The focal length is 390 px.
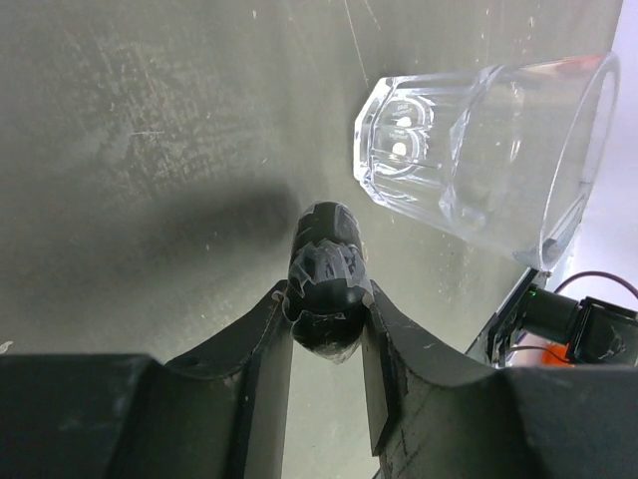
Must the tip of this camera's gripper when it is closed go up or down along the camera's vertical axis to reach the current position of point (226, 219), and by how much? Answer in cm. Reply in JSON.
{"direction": "up", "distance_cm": 2.7}

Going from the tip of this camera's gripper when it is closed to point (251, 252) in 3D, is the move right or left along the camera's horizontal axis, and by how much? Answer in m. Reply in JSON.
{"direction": "left", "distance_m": 0.030}

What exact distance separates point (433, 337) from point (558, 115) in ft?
0.278

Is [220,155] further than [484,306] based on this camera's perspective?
No

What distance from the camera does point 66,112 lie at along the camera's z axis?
9.8 cm

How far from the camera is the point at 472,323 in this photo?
0.412 meters

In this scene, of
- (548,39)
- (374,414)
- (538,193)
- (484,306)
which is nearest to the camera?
(374,414)

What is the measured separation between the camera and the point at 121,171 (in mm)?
112

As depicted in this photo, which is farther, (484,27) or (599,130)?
(484,27)

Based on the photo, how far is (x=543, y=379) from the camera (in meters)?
0.032

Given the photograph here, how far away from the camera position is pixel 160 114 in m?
0.116

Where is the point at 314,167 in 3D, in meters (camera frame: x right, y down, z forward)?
(-0.004, -0.032, 0.170)

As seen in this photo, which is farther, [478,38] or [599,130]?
[478,38]

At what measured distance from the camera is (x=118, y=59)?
10.3 centimetres

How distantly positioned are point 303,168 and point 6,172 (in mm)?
101

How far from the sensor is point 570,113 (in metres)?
0.120

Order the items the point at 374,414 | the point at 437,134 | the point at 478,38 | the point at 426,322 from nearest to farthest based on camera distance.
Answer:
1. the point at 374,414
2. the point at 437,134
3. the point at 478,38
4. the point at 426,322

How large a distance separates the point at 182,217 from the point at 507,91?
122mm

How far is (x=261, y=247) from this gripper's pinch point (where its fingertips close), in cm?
3.3

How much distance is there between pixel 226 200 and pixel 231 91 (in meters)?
0.037

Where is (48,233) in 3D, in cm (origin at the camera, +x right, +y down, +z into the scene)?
(-7.4, -0.2, 10.3)

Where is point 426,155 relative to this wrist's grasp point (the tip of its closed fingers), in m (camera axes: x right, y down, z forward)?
(0.041, -0.054, 0.009)

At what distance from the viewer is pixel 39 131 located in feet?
0.313

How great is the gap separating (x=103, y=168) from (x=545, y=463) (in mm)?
118

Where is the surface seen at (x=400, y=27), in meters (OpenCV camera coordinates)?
(0.037, -0.102, 0.185)

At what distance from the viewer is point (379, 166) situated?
0.181 metres

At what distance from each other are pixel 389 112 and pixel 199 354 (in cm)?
13.4
